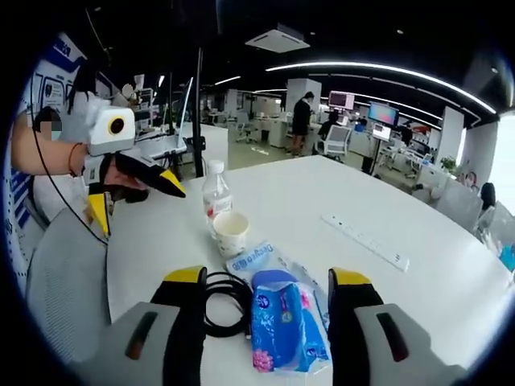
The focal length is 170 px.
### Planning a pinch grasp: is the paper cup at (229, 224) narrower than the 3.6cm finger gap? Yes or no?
no

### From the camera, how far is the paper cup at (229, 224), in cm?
About 32.4cm.

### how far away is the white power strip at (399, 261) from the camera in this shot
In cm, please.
Estimated at 31.2cm.

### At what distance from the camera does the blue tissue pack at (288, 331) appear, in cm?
About 16.7cm.

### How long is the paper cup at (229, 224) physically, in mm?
85mm end to end.

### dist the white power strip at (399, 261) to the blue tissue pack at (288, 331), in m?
That's roughly 0.348m.

